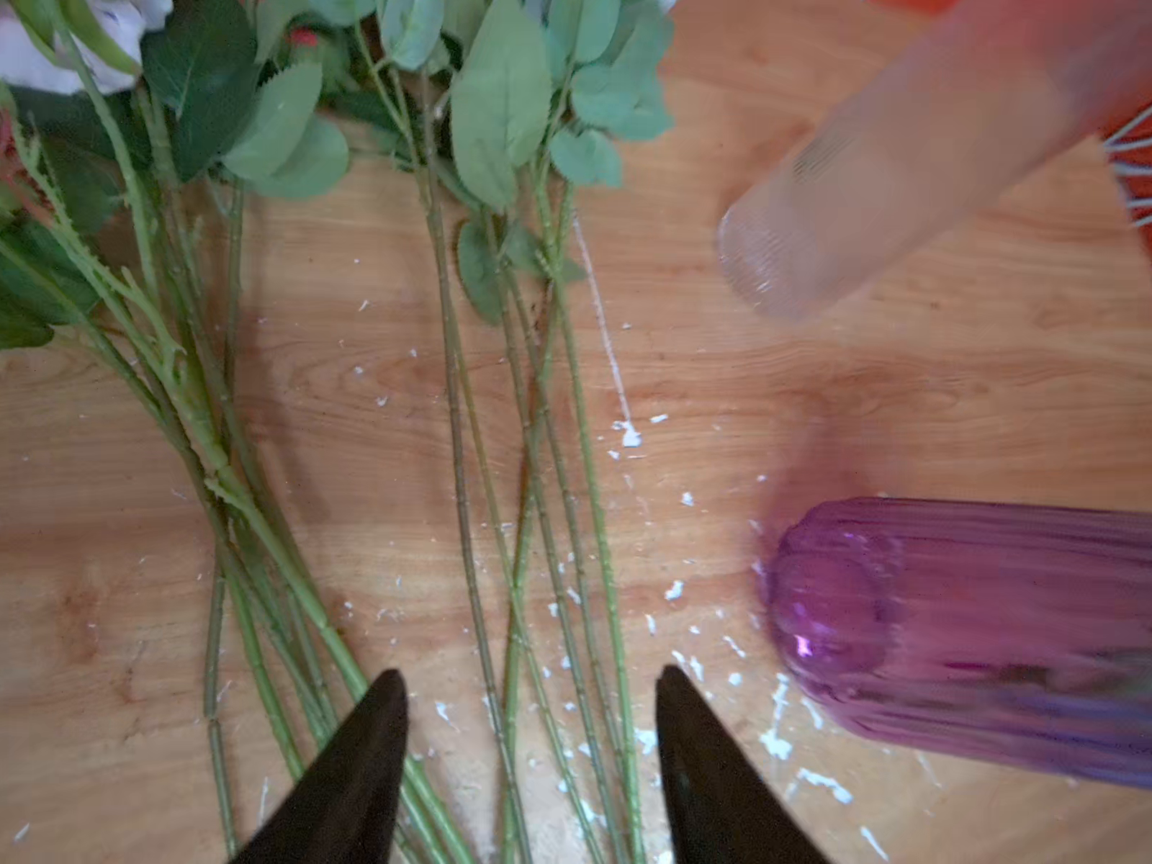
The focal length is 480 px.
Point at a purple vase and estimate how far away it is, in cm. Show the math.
Position in the image: (983, 631)
Edges: (980, 758), (997, 505)
Span in the image = sqrt((997 - 980)**2 + (758 - 505)**2) = 254 px
Physical span ~ 9.1 cm
Depth = focal length * physical span / span in the image = 480 * 9.1 / 254 = 17.2 cm
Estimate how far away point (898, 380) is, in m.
0.322
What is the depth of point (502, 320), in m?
0.252
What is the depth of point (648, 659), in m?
0.234
